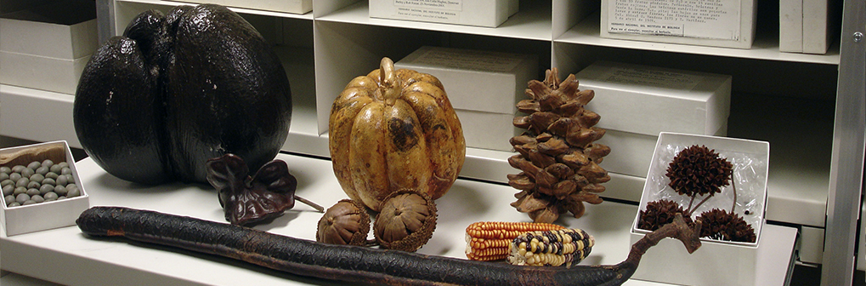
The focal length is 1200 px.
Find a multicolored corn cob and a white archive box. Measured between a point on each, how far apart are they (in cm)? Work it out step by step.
Multicolored corn cob: pixel (497, 237), depth ≈ 156.2 cm
White archive box: pixel (651, 108), depth ≈ 170.3 cm
Difference across the image ≈ 28.5 cm
Depth difference = 170.3 - 156.2 = 14.1 cm
Total distance = sqrt(difference across the image^2 + depth difference^2) = sqrt(28.5^2 + 14.1^2) = 31.8 cm
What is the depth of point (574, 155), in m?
1.649
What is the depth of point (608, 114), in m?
1.736
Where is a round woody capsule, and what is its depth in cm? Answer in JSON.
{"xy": [344, 225], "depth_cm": 157.4}
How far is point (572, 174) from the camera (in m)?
1.657
